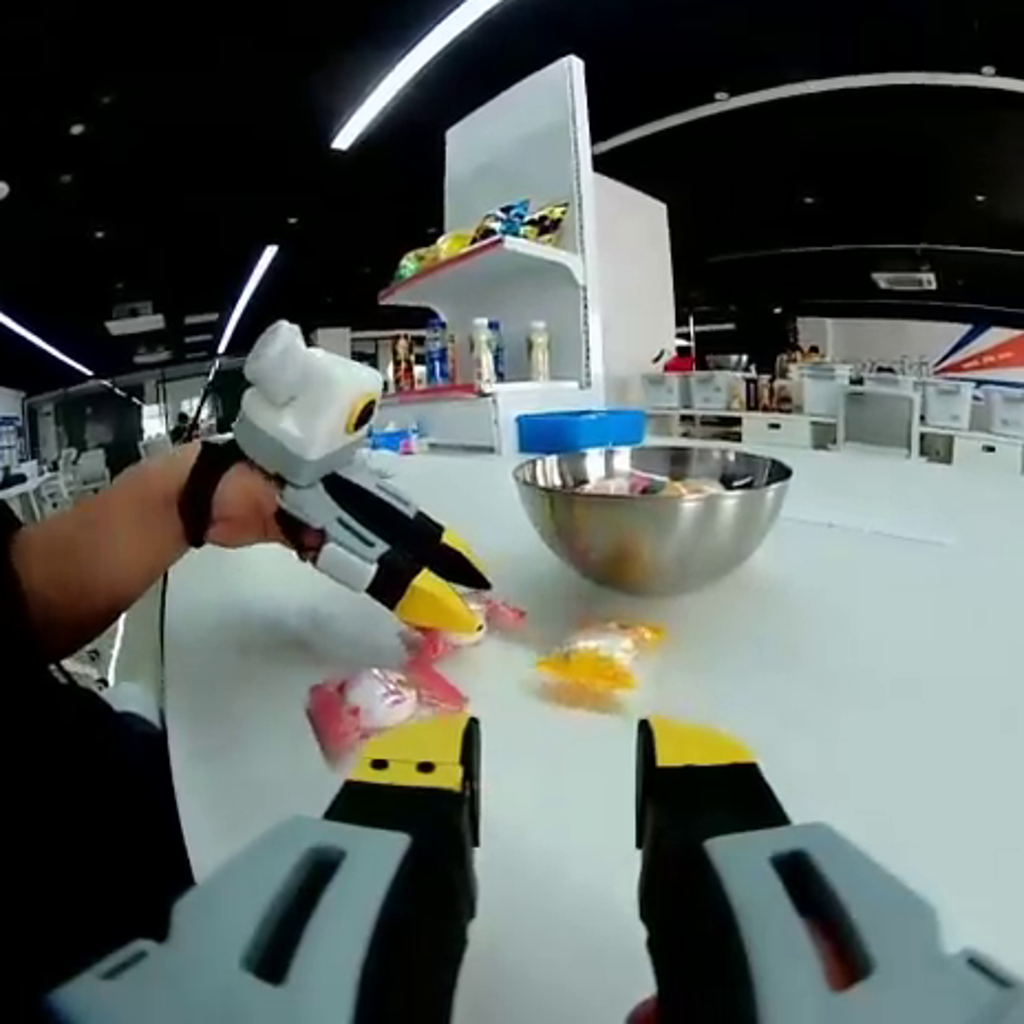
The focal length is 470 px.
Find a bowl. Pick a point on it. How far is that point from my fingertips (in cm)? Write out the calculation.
Where the fingertips would meet: pixel (595, 686), depth ~ 12.8 cm
Bowl: pixel (636, 544), depth ~ 25.7 cm
Forward = object depth - fingertip depth = 25.7 - 12.8 = 12.9 cm
Right of the fingertips ~ 3.4 cm
Down from the fingertips ~ -2.9 cm
Straight-line distance = sqrt(forward**2 + right**2 + down**2) = sqrt(12.9**2 + 3.4**2 + (-2.9)**2) = 13.7 cm
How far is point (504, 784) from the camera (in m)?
0.160
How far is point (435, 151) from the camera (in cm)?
263.8
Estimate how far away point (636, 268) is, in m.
3.121
